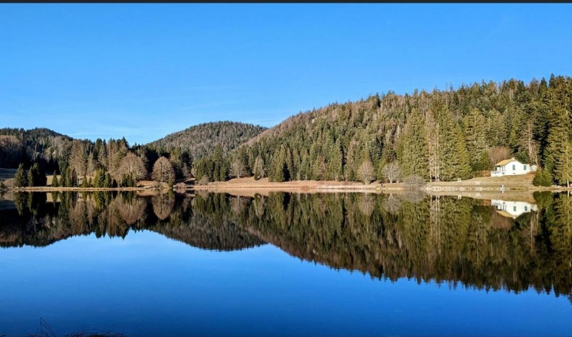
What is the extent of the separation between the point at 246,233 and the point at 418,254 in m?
12.0

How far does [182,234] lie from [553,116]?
68.3 m

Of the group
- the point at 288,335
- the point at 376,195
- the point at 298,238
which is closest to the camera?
the point at 288,335

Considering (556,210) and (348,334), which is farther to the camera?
(556,210)

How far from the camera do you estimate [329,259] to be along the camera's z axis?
17781mm

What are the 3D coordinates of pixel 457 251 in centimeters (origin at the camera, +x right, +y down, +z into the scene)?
(714, 344, 1794)

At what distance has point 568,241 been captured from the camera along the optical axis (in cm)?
1978

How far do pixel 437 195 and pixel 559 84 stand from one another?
3768 centimetres

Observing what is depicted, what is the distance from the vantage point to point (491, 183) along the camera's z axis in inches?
2840

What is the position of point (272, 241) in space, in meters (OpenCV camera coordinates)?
(-0.73, 3.95, 23.44)

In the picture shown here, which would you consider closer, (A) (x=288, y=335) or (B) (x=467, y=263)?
(A) (x=288, y=335)

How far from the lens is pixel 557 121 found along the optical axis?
69.9 m

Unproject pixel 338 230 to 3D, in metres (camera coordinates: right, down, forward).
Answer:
(3.13, 3.70, 25.66)

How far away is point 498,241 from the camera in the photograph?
2019 cm

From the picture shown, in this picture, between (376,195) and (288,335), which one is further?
(376,195)

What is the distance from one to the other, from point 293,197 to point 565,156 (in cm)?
4075

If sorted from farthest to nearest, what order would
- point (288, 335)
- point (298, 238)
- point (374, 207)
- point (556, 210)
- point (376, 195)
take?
point (376, 195)
point (374, 207)
point (556, 210)
point (298, 238)
point (288, 335)

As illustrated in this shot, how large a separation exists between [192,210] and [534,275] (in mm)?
35376

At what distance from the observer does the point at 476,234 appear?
22.2 m

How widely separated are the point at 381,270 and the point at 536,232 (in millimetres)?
12028

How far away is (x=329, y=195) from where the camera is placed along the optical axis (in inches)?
2766

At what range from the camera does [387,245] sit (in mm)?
20016

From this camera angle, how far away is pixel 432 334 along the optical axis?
30.7 ft
